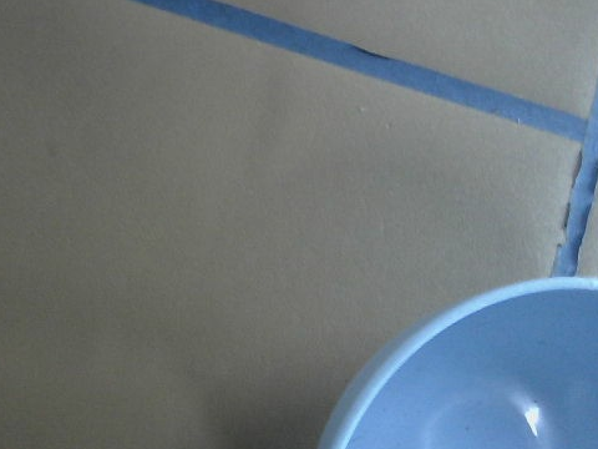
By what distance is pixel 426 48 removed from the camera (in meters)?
0.224

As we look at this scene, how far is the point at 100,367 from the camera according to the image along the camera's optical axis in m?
0.198

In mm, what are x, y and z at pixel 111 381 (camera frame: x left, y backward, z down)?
(65, -198, 54)

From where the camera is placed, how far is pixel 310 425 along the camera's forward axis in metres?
0.210

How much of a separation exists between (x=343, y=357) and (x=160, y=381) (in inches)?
2.60

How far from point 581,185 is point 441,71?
0.071 m

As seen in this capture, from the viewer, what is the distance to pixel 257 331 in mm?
207

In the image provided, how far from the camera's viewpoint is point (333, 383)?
21.1cm

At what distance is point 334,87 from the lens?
217 millimetres

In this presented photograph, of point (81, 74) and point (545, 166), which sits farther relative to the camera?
point (545, 166)

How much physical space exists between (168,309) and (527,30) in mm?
175

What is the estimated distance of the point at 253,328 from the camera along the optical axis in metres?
0.207

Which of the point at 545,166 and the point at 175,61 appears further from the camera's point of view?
the point at 545,166

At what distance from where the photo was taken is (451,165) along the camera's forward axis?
0.224 meters

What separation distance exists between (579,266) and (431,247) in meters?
0.061

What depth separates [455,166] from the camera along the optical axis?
224mm

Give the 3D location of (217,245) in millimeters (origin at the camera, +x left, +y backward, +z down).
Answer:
(29, -206, 7)

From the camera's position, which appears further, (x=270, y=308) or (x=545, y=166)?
(x=545, y=166)

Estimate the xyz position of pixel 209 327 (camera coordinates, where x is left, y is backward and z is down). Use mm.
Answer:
(32, -204, 37)

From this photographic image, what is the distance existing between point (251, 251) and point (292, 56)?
0.074 meters
